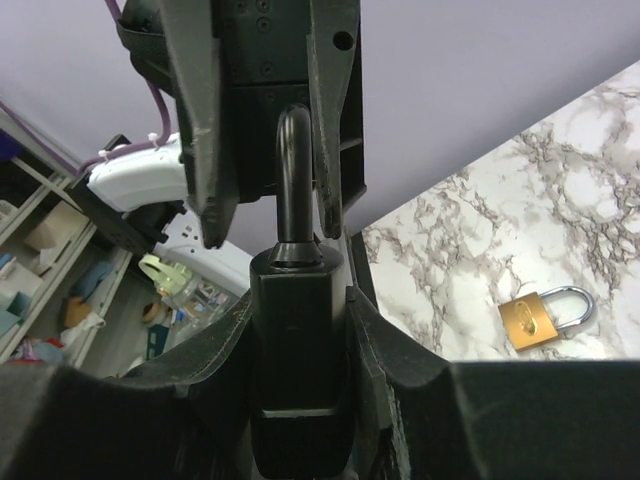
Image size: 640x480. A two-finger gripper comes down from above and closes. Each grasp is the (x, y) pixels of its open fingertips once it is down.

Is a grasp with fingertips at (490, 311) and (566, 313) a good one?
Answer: Yes

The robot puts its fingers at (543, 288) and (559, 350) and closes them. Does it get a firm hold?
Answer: Yes

